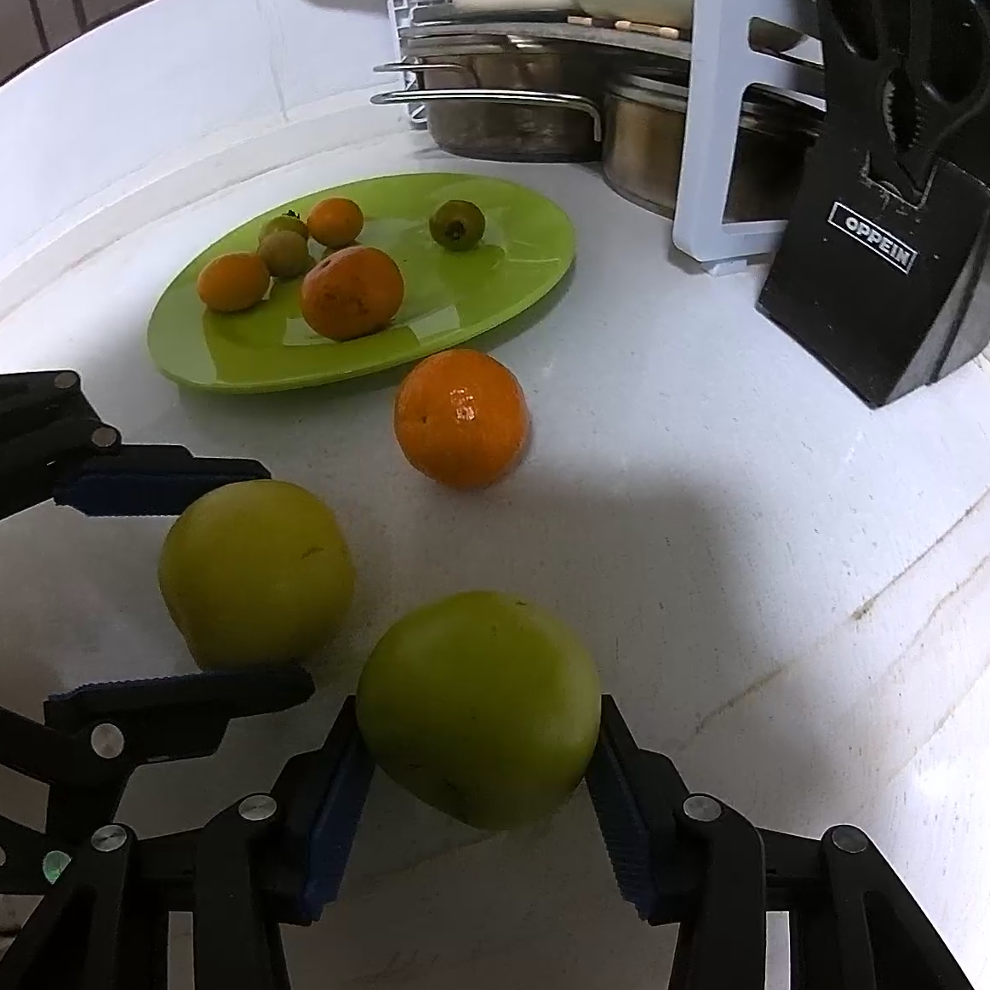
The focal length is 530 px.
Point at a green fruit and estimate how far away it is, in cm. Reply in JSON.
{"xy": [477, 696], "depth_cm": 8.7}
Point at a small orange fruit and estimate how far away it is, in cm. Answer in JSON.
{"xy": [335, 220], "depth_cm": 23.3}
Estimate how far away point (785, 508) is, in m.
0.154
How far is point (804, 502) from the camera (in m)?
0.154
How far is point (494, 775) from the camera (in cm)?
8.5
